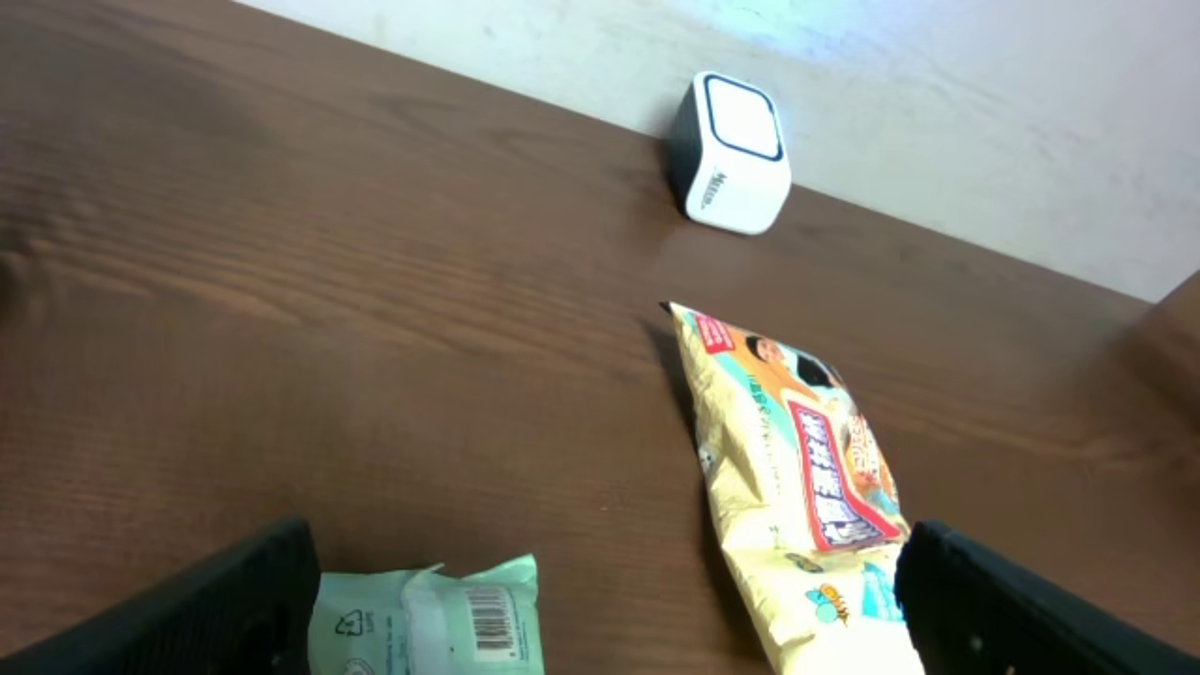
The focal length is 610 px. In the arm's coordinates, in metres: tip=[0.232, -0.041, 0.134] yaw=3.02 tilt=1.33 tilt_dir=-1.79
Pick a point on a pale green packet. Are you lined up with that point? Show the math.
Pale green packet: pixel (415, 621)
Where the gripper would land if lowered vertically: below the picture
Error right in the picture ≈ -0.015 m
Error up in the picture ≈ 0.035 m
Picture right, in the arm's axes = (cos(yaw), sin(yaw)) = (cos(3.02), sin(3.02)) = (-0.993, 0.121)
Picture up, in the arm's axes = (-sin(yaw), cos(yaw)) = (-0.121, -0.993)
Move = error right · picture right + error up · picture up = -0.015 · (-0.993, 0.121) + 0.035 · (-0.121, -0.993) = (0.011, -0.037) m
Goal = tip + move = (0.232, -0.041) + (0.011, -0.037) = (0.243, -0.078) m
Length of the move = √(0.011² + (-0.037)²) = 0.039 m
Lined up (within 0.02 m)? 0.039 ≥ 0.02, so no
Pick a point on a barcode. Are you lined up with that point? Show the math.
Barcode: pixel (490, 599)
Where the gripper would land if lowered vertically: below the picture
Error right in the picture ≈ 0.007 m
Error up in the picture ≈ 0.048 m
Picture right, in the arm's axes = (cos(yaw), sin(yaw)) = (cos(3.02), sin(3.02)) = (-0.993, 0.121)
Picture up, in the arm's axes = (-sin(yaw), cos(yaw)) = (-0.121, -0.993)
Move = error right · picture right + error up · picture up = 0.007 · (-0.993, 0.121) + 0.048 · (-0.121, -0.993) = (-0.013, -0.047) m
Goal = tip + move = (0.232, -0.041) + (-0.013, -0.047) = (0.219, -0.088) m
Length of the move = √((-0.013)² + (-0.047)²) = 0.049 m
Lined up (within 0.02 m)? 0.049 ≥ 0.02, so no
